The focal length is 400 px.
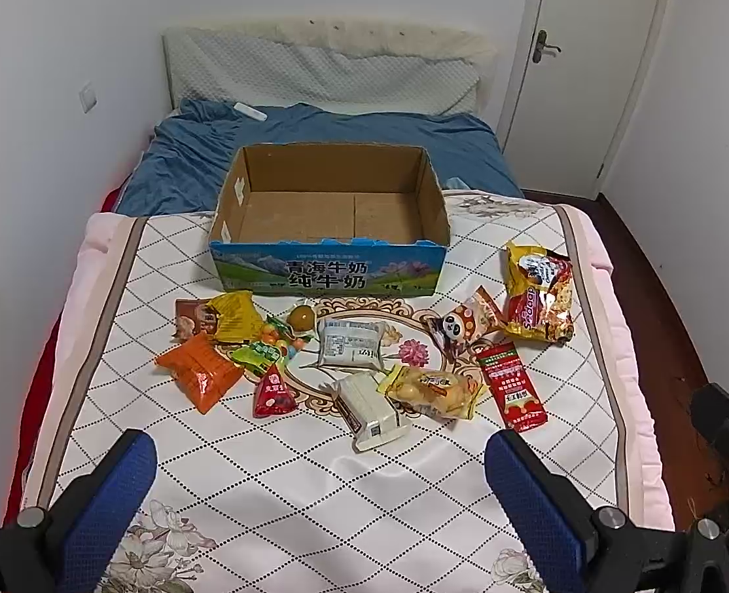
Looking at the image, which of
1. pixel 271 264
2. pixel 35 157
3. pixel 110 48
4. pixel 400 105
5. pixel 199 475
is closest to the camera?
pixel 199 475

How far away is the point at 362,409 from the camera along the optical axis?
1.516 ft

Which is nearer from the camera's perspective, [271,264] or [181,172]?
[271,264]

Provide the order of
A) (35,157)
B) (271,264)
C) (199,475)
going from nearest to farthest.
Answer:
(199,475), (271,264), (35,157)

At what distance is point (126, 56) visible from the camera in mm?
1095

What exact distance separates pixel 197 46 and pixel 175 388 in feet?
5.49

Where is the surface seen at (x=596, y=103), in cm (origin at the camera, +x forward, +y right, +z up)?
(185.5, 137.7, 111.7)

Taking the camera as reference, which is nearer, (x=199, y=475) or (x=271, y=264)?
(x=199, y=475)

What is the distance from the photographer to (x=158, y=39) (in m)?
1.34

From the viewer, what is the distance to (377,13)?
1.49 m

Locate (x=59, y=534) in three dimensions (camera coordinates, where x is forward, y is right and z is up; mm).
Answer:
(54, -62, -49)

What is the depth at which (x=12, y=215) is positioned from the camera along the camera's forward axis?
64.0cm

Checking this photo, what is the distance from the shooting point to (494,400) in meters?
0.52

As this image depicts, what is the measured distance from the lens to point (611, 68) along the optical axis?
168.1cm

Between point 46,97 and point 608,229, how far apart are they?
2794 millimetres

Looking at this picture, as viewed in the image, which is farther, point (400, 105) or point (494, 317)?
point (400, 105)

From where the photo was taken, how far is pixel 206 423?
423 millimetres

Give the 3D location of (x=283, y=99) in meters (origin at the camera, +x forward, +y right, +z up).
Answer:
(1.671, -0.350, 0.911)

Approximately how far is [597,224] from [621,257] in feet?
0.92

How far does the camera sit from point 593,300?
604 mm

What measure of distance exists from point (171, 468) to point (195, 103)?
5.544 ft

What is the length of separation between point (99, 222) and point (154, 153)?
0.85 m

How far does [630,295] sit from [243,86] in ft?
7.33
